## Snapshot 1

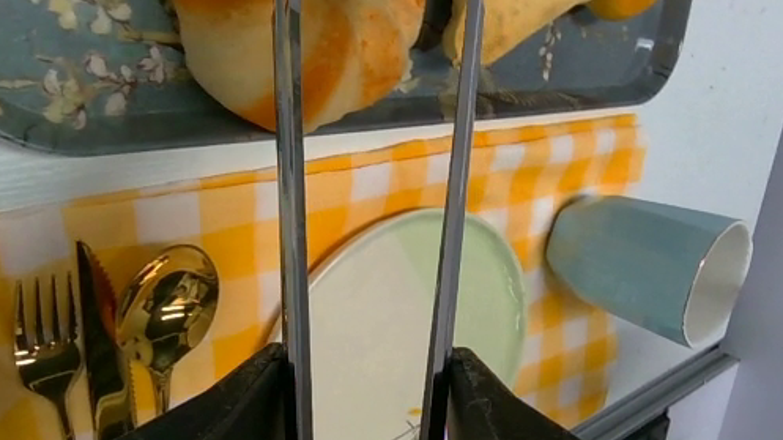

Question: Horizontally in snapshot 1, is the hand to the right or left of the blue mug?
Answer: left

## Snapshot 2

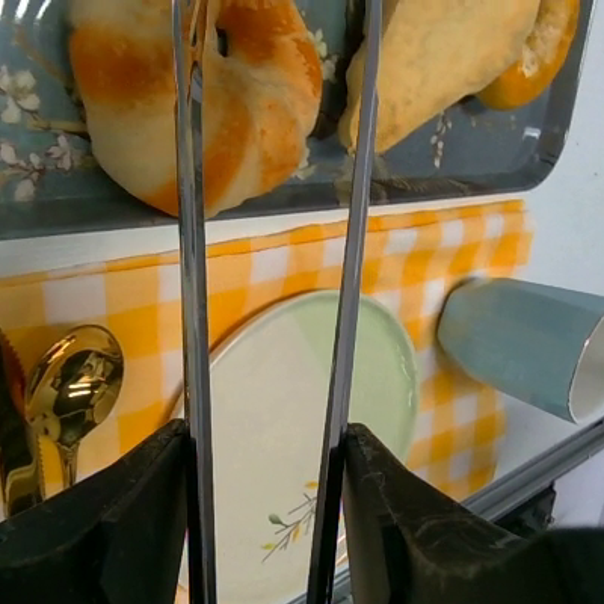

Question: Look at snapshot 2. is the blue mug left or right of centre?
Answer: right

